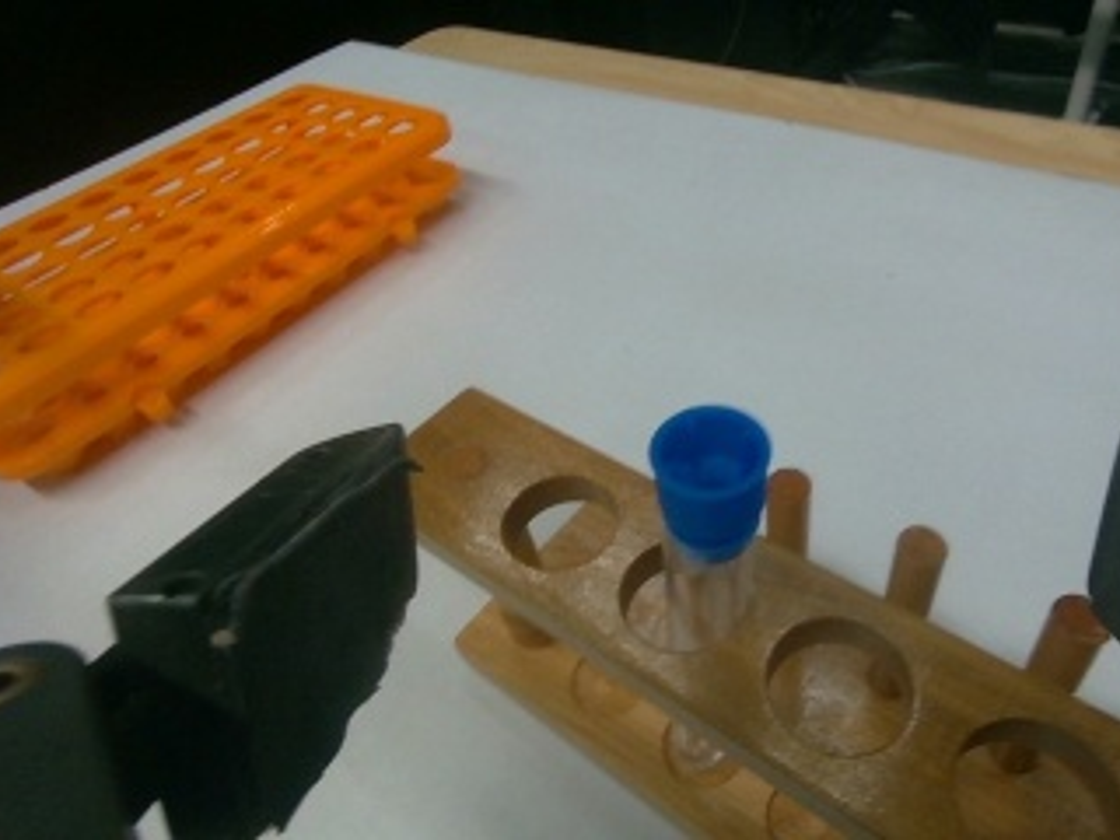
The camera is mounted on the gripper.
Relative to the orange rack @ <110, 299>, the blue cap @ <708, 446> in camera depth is closer.
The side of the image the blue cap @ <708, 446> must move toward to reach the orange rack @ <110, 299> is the left.
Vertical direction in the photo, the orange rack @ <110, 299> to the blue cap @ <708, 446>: down.
